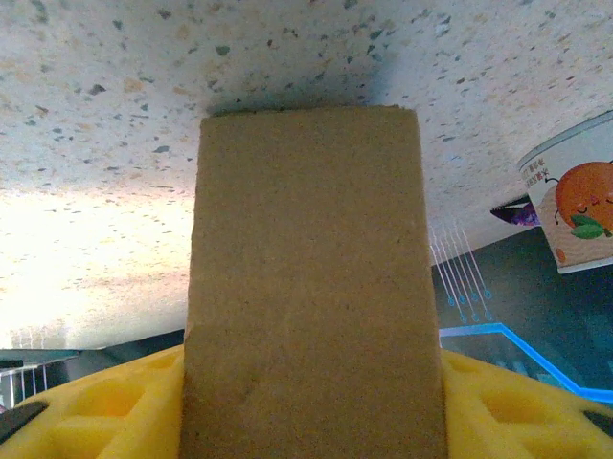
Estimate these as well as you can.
- the spot at pixel x=415, y=120 range from camera (centimetres): 7.8
- the spot at pixel x=78, y=314 z distance from camera (centimetres): 29.9
- closer to camera (the spot at pixel x=365, y=85 vs the spot at pixel x=207, y=293): spot at pixel x=207, y=293
- the spot at pixel x=352, y=438 z distance from camera (centimetres): 6.9
- measured depth of the spot at pixel x=322, y=127 (centimetres): 7.8
- the spot at pixel x=24, y=129 camera depth (centimetres): 7.9
- the spot at pixel x=415, y=120 → the spot at pixel x=78, y=314 length (centimetres): 31.7
